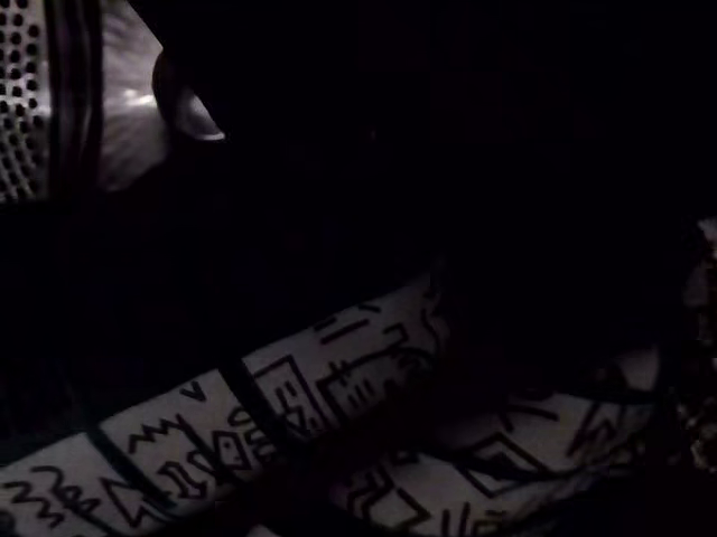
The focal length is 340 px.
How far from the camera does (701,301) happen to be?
0.176 ft

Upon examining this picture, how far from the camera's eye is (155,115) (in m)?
0.082

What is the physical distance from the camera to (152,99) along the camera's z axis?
0.081 meters

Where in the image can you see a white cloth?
(281, 404)

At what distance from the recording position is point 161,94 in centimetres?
8.1

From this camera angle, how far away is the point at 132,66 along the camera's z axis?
0.260 feet

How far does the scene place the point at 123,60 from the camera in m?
0.079

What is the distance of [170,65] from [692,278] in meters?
0.110

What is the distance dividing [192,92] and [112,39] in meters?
0.022

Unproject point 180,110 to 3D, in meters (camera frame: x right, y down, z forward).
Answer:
(-0.044, -0.040, 0.081)

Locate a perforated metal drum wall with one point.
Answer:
[20, 101]

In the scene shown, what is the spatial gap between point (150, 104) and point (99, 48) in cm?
1.5

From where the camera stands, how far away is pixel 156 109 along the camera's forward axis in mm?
82

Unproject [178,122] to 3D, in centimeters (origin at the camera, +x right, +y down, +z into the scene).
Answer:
(-4.6, -3.8, 8.2)

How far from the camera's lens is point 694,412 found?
5.8 centimetres
